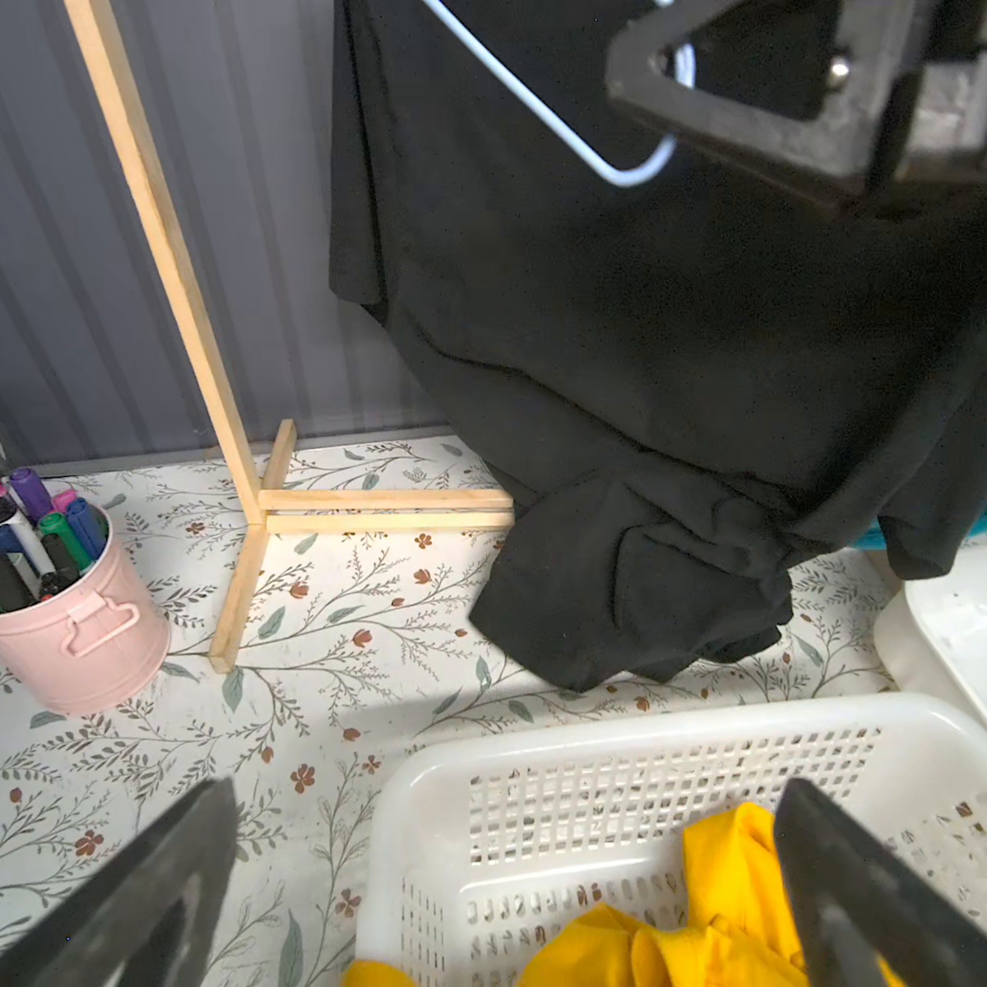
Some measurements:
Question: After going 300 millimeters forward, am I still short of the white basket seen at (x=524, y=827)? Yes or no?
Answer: no

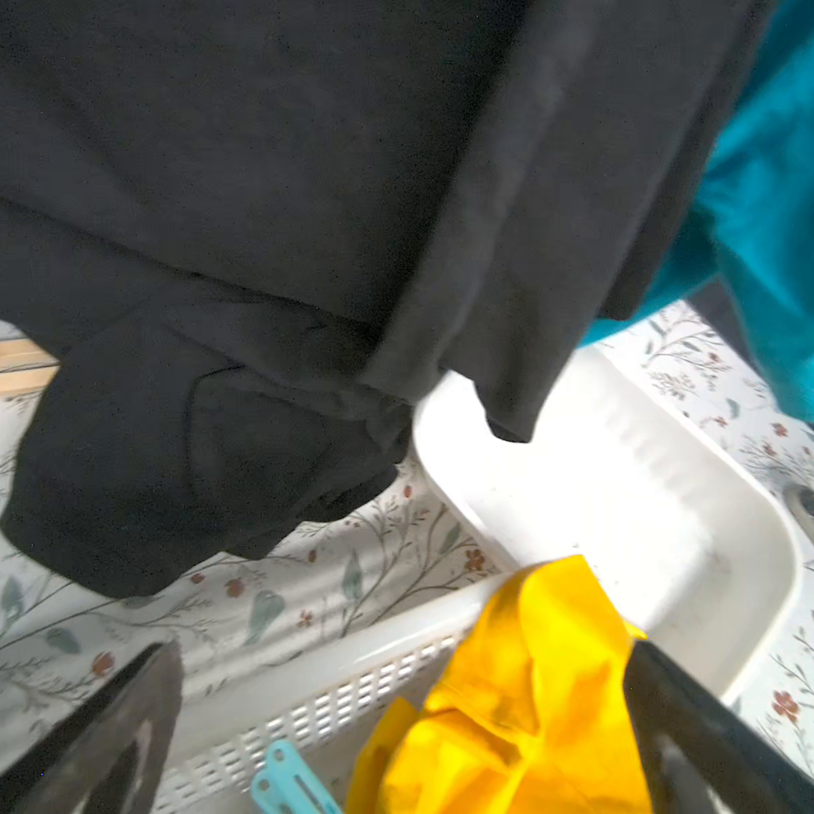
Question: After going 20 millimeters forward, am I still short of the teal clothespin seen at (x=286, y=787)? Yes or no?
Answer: yes

